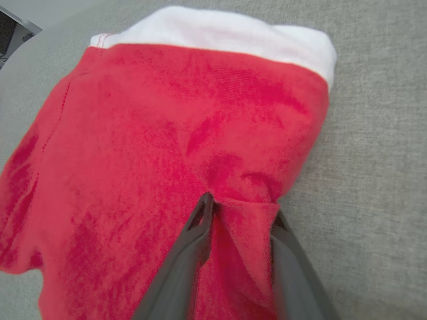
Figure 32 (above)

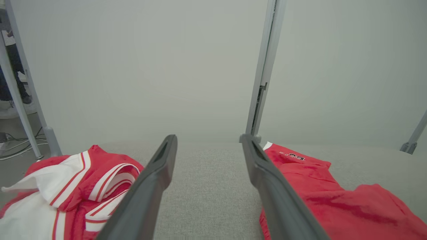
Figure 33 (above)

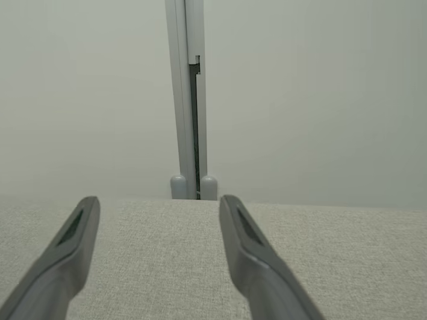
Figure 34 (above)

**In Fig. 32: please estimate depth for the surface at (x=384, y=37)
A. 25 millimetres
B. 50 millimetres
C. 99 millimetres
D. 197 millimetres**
C.

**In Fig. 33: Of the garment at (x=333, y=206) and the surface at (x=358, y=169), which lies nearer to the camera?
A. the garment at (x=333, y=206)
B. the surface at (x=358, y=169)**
A.

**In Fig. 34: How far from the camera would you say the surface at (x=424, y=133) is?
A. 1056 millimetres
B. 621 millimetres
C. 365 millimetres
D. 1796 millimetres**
B.

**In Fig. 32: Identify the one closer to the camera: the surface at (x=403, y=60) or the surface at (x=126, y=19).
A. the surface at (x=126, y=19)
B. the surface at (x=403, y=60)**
B.

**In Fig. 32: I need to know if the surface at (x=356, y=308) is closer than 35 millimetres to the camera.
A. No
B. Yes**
A.

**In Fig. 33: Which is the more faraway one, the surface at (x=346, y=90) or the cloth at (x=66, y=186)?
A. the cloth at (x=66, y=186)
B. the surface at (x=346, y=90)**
B.

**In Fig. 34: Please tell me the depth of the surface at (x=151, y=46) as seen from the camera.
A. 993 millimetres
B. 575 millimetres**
B.

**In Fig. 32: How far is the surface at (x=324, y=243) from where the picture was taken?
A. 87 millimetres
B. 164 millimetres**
A.

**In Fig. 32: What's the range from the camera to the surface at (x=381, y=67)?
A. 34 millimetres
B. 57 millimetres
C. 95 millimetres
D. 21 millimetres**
C.

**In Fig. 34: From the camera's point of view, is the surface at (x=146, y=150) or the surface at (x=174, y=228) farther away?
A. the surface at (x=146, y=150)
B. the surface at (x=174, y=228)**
A.

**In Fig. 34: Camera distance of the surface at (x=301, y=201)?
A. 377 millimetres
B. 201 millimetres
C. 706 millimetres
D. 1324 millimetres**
C.

